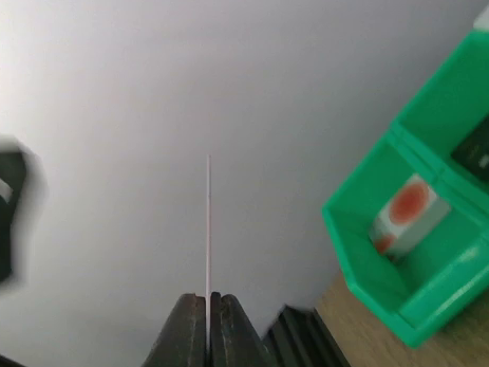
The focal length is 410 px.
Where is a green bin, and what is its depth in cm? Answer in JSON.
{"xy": [416, 313], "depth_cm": 33.1}
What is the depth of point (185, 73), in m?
0.536
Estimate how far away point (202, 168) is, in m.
0.565
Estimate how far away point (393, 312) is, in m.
0.347
